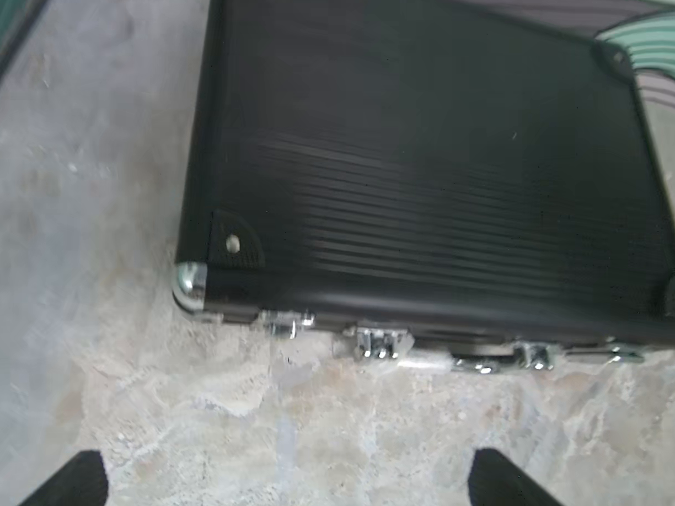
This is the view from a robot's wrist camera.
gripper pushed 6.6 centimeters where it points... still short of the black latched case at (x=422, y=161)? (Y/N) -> Y
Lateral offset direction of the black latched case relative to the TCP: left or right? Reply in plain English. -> Aligning the TCP with the black latched case requires a shift to the right.
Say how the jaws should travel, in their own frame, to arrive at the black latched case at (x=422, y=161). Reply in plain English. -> In the end effector's own frame, reaching the black latched case at (x=422, y=161) takes a move of 7.4 centimeters to the right, 3.8 centimeters up and 13.9 centimeters forward.
